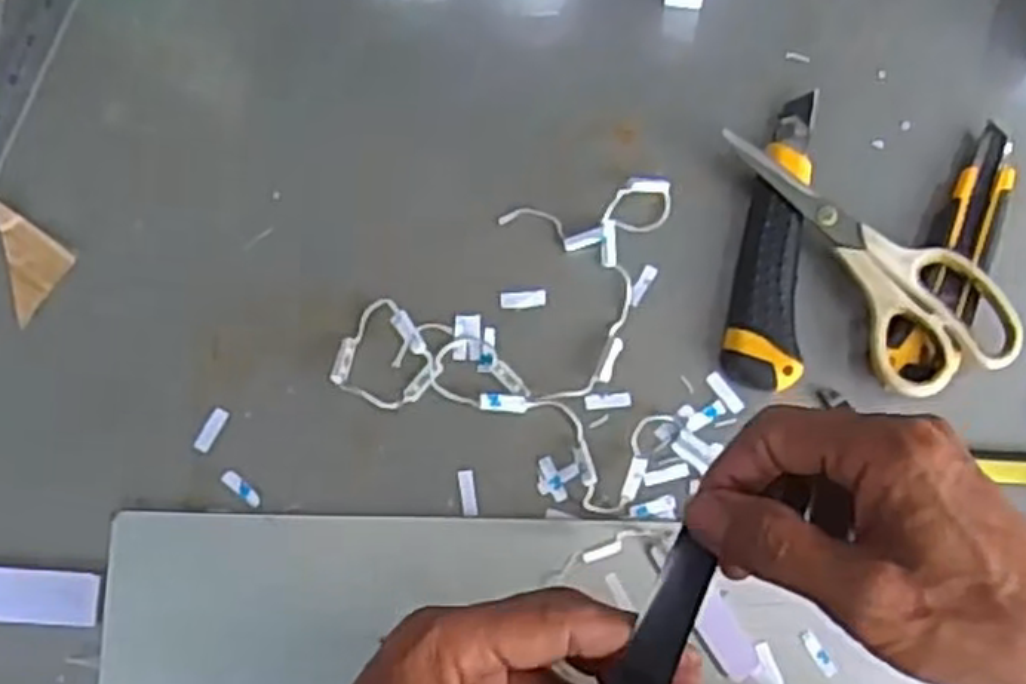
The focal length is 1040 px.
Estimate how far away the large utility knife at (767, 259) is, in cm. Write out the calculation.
Edge pixels: (786, 101), (771, 393)
Actual span across the view: about 16.2 cm
Apparent span = sqrt((786 - 771)^2 + (393 - 101)^2) = 292 px
Distance from the camera = focal length * actual span / apparent span = 1040 * 16.2 / 292 = 57.7 cm
